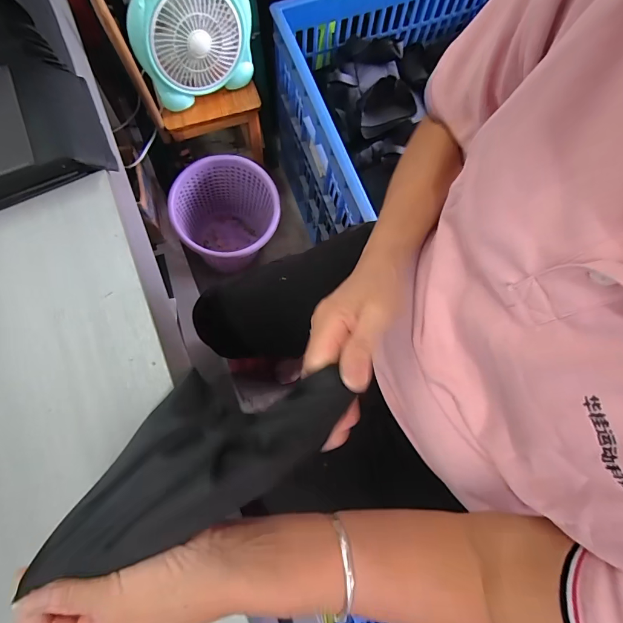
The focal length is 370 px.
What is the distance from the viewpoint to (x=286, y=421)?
0.246 m

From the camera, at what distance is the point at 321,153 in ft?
2.732

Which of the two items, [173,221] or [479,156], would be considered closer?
[479,156]

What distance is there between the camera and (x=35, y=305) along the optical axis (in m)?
0.354

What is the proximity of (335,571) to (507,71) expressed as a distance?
1.149ft

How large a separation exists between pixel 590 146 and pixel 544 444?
0.552 feet

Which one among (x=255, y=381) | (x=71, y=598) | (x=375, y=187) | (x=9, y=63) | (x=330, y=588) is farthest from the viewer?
(x=255, y=381)

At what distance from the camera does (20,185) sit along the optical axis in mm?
364

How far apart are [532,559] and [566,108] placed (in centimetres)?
28.2

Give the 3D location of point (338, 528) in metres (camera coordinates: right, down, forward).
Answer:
(0.016, 0.157, 0.268)

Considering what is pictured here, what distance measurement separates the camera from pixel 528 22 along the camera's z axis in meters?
0.233

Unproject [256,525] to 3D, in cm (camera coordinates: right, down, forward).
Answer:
(-4.1, 14.9, 25.2)

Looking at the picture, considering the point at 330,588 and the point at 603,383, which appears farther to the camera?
the point at 330,588

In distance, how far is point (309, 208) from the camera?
108.6 centimetres

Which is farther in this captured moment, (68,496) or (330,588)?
(68,496)

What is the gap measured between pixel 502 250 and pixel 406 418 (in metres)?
0.190

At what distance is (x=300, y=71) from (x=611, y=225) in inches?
32.82

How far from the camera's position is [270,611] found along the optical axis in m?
0.222

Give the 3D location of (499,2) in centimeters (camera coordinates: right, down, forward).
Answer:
(13.2, -22.3, 28.0)

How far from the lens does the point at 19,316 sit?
0.351 meters

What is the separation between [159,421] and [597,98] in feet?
0.984

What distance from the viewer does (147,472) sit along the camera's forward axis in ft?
0.705

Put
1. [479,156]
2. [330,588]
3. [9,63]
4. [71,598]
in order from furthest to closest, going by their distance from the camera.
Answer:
[9,63], [479,156], [330,588], [71,598]
